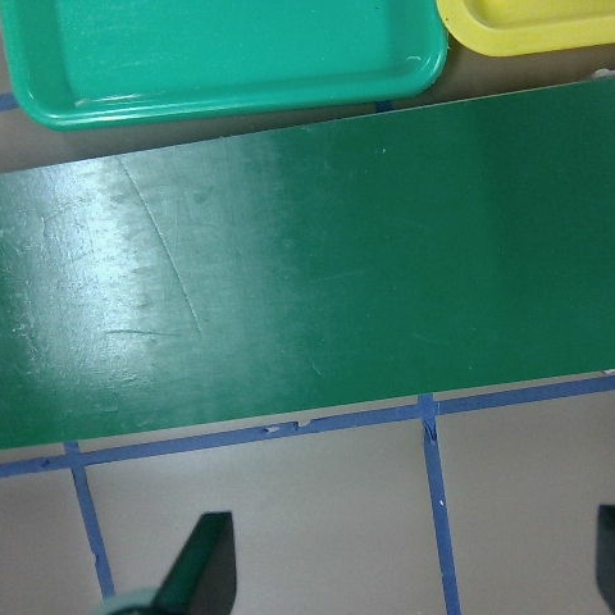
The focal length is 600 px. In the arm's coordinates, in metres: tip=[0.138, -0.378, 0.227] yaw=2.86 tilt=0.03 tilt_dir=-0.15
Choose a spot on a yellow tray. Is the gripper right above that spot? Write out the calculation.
Yellow tray: at (491, 26)
Where the gripper would land: (398, 378)
Error right in the image ≈ 0.056 m
Error up in the image ≈ 0.193 m
Image right, in the arm's axes = (cos(yaw), sin(yaw)) = (cos(2.86), sin(2.86)) = (-0.961, 0.278)
Image up, in the arm's axes = (-sin(yaw), cos(yaw)) = (-0.278, -0.961)
Move = error right × image right + error up × image up = 0.056 × (-0.961, 0.278) + 0.193 × (-0.278, -0.961) = (-0.107, -0.170) m
New position = tip + move = (0.138, -0.378) + (-0.107, -0.170) = (0.031, -0.548) m
Length of the move = √((-0.107)² + (-0.170)²) = 0.201 m
Lined up (within 0.02 m)? 0.201 ≥ 0.02, so no
